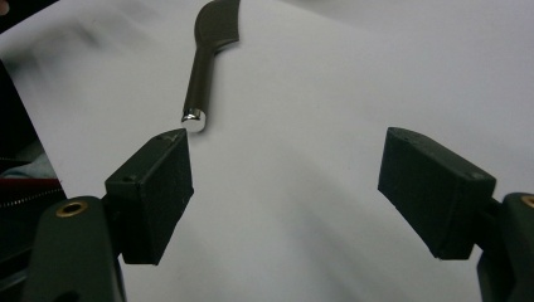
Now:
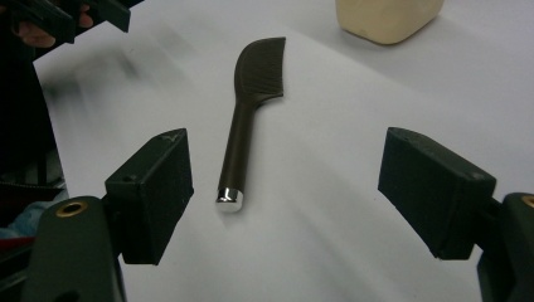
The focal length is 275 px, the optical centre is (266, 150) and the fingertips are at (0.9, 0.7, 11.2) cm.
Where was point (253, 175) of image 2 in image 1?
[215, 102]
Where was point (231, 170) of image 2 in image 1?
[193, 94]
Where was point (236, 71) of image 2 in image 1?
[195, 25]
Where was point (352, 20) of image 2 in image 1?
out of view
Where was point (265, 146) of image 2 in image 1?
[224, 81]
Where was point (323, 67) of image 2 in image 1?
[274, 15]
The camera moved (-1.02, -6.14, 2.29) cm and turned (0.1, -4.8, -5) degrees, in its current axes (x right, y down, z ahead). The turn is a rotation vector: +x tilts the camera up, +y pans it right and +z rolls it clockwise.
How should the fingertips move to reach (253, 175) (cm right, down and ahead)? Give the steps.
Match in image 1: (215, 102)
Lens distortion: small
Corrected for the turn = (215, 102) rotated by (-0.1, 4.8, 5) degrees = (243, 100)
Disparity in y = 100 − 175 = -75 px
Pixels from centre = 100 − 150 = -50 px
Depth = (focal length × move down − pixels from centre × move ahead) ÷ disparity = (275 × (-6.14) − (-50) × 2.29) ÷ (-75) = (-1688.5 − (-114.5)) ÷ (-75) = -1574 ÷ (-75) = 21.0 cm
Right of the camera = (x − centre x) × depth ÷ focal length = (253 − 266) × 21.0 ÷ 275 = -1.0 cm
Down from the camera = (y − centre y) × depth ÷ focal length = (175 − 150) × 21.0 ÷ 275 = 1.9 cm
From the fingertips = (right, down, depth) − fingertips = (-1.0, 1.9, 21.0) − (0.9, 0.7, 11.2) = (-1.9, 1.2, 9.8) cm
Between the fingers? no
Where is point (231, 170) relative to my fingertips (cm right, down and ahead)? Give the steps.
Match in image 1: (193, 94)
Lens distortion: small
Corrected for the turn = (193, 94) rotated by (-0.1, 4.8, 5) degrees = (222, 90)
Disparity in y = 90 − 170 = -80 px
Pixels from centre = 90 − 150 = -60 px
Depth = (focal length × move down − pixels from centre × move ahead) ÷ disparity = (275 × (-6.14) − (-60) × 2.29) ÷ (-80) = (-1688.5 − (-137.4)) ÷ (-80) = -1551.1 ÷ (-80) = 19.4 cm
Right of the camera = (x − centre x) × depth ÷ focal length = (231 − 266) × 19.4 ÷ 275 = -2.5 cm
Down from the camera = (y − centre y) × depth ÷ focal length = (170 − 150) × 19.4 ÷ 275 = 1.4 cm
From the fingertips = (right, down, depth) − fingertips = (-2.5, 1.4, 19.4) − (0.9, 0.7, 11.2) = (-3.4, 0.7, 8.2) cm
Between the fingers? no
